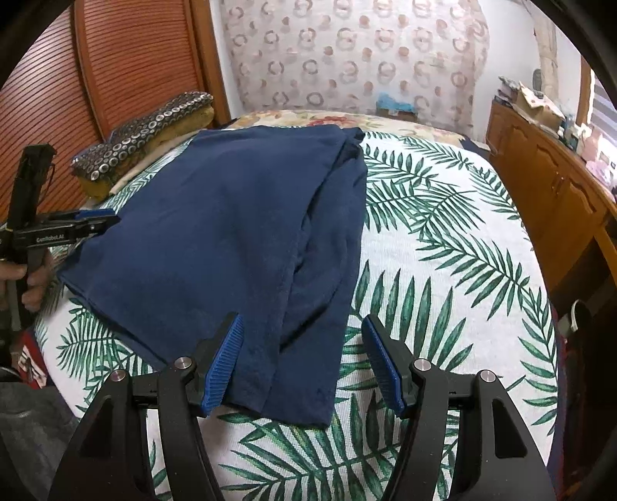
distance camera to point (252, 377):
112 mm
farthest of point (460, 234) and point (226, 63):
Point (226, 63)
Distance (point (295, 404), point (460, 234)):
187 mm
point (461, 261) observed depth:
158 mm
